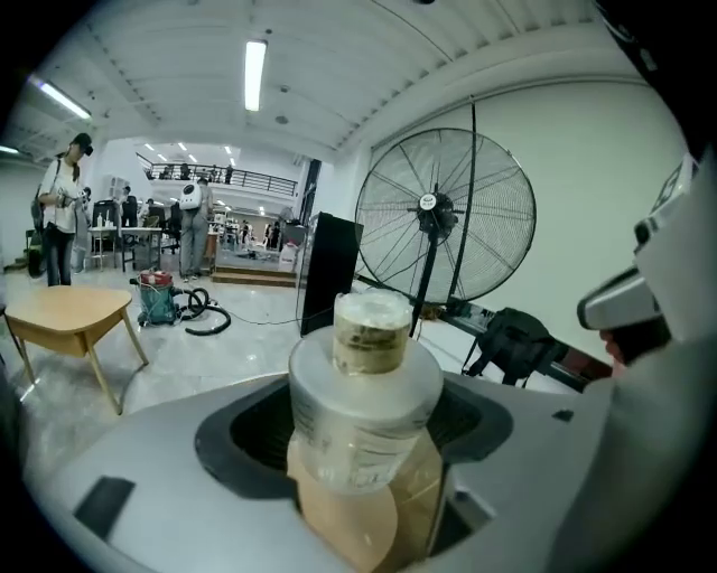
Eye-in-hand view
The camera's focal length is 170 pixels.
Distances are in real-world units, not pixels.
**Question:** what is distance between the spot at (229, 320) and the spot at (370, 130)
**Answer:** 3.100 m

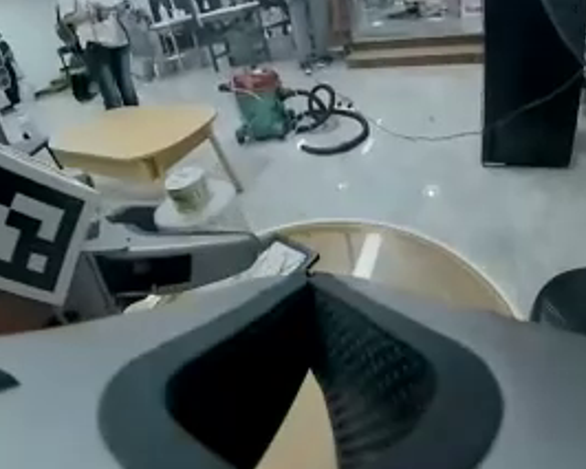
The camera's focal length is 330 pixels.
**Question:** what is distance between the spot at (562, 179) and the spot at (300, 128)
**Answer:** 1.507 m

